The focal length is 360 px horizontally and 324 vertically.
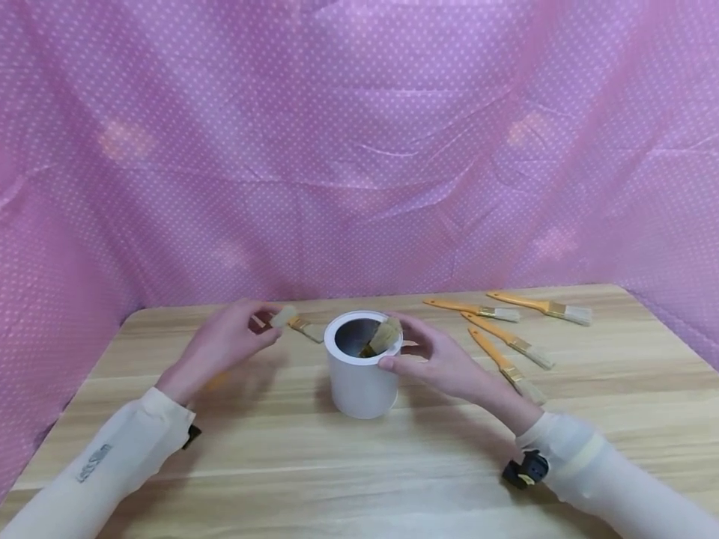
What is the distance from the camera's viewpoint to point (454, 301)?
715 millimetres

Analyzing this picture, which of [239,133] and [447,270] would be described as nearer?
[239,133]

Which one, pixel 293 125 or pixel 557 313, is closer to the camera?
pixel 293 125

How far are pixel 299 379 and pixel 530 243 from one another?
498 mm

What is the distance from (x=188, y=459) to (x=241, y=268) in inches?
13.73

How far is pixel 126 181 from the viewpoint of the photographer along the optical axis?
0.541 meters

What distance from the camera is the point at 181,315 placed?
0.687 meters

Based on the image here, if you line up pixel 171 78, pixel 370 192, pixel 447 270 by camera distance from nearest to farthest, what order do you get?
pixel 171 78 < pixel 370 192 < pixel 447 270

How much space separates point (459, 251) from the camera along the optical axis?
2.236 ft

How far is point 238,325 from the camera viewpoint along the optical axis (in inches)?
16.96

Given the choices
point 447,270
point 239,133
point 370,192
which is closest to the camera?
point 239,133

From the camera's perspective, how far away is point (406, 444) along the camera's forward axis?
0.483 m

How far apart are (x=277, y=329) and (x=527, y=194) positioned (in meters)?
0.467

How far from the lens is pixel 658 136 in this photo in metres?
0.563

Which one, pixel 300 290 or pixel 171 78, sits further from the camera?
pixel 300 290

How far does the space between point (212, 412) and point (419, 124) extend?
53.8cm

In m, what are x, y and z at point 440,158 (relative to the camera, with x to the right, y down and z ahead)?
(0.121, -0.182, 0.535)

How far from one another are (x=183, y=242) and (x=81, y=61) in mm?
295

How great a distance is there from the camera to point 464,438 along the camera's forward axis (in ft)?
1.595

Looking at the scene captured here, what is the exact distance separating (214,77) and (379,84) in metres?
0.212

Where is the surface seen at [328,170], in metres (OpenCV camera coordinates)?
(-0.047, -0.165, 0.540)

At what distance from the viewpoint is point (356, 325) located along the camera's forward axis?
48.8cm

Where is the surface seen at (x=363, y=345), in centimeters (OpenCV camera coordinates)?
(0.5, 11.5, 48.9)
